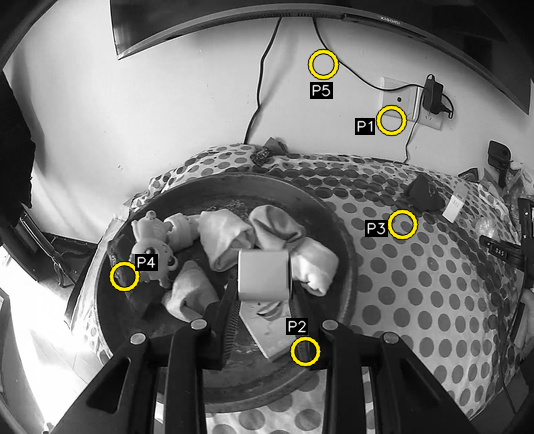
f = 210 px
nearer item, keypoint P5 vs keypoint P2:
keypoint P2
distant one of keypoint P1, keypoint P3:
keypoint P1
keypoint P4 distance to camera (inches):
7.5
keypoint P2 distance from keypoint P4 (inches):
8.4
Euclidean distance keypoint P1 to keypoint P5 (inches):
7.3
